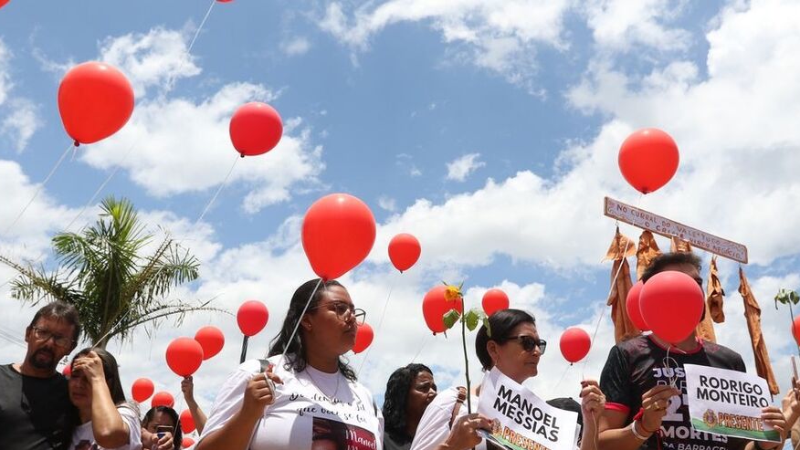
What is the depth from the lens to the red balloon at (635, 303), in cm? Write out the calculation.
Edges: (636, 282), (641, 332)
Actual span across the line of sight: about 29.4 cm
Span in the image = sqrt((641 - 636)^2 + (332 - 282)^2) = 50 px
Focal length: about 770 px
Distance = focal length * actual span / span in the image = 770 * 29.4 / 50 = 452.8 cm
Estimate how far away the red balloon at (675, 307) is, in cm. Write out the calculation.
Edges: (671, 270), (671, 344)
Actual span across the line of sight: about 30.7 cm
Span in the image = 344 - 270 = 74 px
Distance = focal length * actual span / span in the image = 770 * 30.7 / 74 = 319.4 cm
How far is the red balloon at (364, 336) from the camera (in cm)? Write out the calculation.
Edges: (367, 322), (359, 353)
Actual span across the line of sight: about 35.7 cm
Span in the image = sqrt((367 - 359)^2 + (353 - 322)^2) = 32 px
Distance = focal length * actual span / span in the image = 770 * 35.7 / 32 = 859.0 cm
